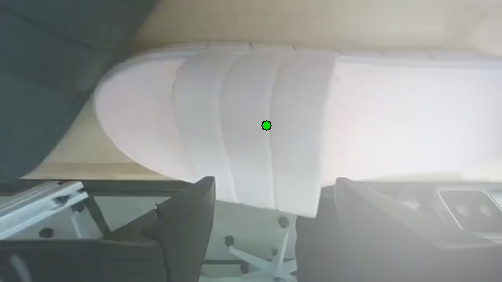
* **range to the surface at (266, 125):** 4.9 inches
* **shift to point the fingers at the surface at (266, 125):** left by 0.2 inches; up by 0.8 inches
